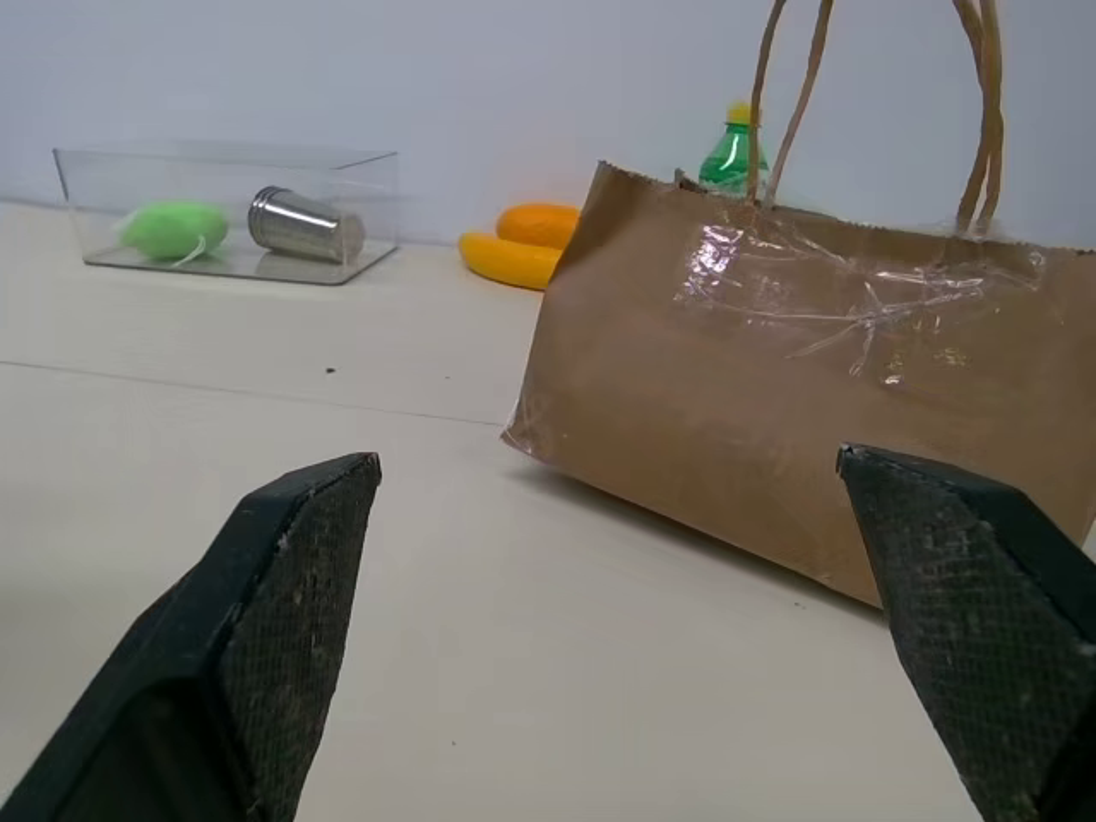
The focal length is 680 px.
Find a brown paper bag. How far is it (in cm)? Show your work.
Position in the image: (721, 341)
Edge pixels: (783, 563), (845, 223)
Apparent size = √((845 − 783)² + (563 − 223)²) = 346 px
Actual size ≈ 13.2 cm
Distance = focal length × actual size / apparent size = 680 × 13.2 / 346 = 25.9 cm
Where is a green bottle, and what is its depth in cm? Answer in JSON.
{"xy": [725, 170], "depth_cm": 52.3}
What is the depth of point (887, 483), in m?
0.089
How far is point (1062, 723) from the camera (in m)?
0.061
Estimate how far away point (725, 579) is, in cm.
25.6
